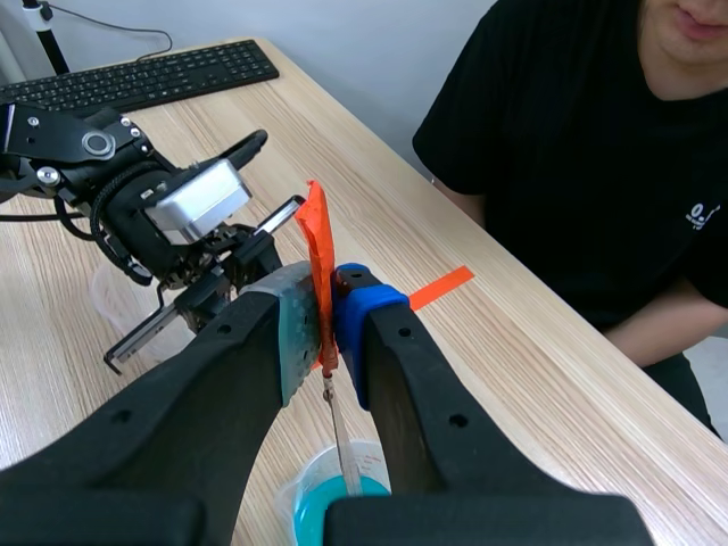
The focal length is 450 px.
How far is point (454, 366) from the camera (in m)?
0.45
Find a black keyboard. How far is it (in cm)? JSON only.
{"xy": [140, 84], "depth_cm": 69.8}
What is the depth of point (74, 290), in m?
0.47
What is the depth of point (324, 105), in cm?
72.9
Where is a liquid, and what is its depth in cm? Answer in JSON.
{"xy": [312, 506], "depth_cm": 32.5}
